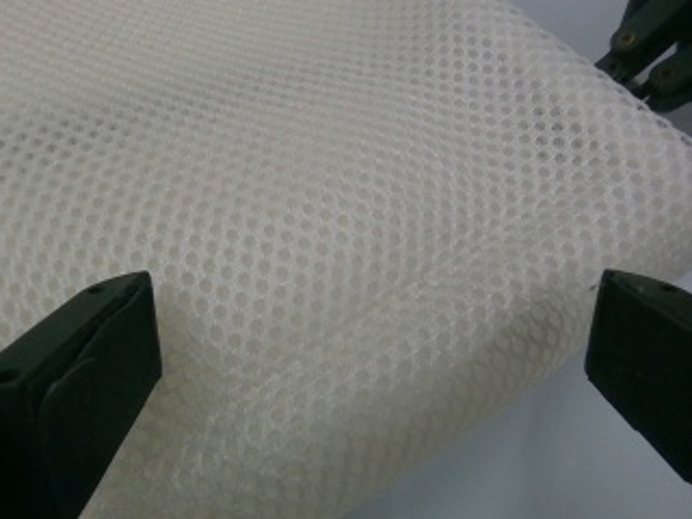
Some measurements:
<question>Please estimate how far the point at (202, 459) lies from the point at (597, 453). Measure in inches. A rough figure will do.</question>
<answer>around 5 in</answer>
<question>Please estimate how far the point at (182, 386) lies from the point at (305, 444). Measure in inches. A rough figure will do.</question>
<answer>around 1 in</answer>
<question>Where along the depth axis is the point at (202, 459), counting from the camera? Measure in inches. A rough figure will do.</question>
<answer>around 4 in</answer>
